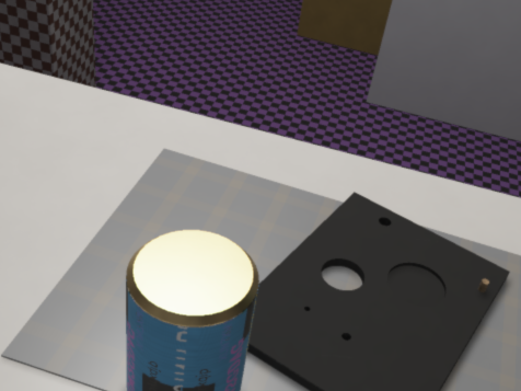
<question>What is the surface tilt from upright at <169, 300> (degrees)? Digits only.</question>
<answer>90</answer>
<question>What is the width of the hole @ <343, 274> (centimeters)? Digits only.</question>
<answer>4</answer>
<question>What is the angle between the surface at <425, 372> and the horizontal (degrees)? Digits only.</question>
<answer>0</answer>
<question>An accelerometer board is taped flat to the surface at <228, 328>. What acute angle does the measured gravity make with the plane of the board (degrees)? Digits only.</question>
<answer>0</answer>
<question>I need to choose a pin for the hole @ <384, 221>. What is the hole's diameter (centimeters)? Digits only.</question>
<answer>1</answer>
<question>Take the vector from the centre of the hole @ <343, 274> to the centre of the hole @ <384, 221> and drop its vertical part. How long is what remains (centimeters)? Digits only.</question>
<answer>8</answer>
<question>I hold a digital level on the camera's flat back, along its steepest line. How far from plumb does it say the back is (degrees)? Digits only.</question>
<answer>39</answer>
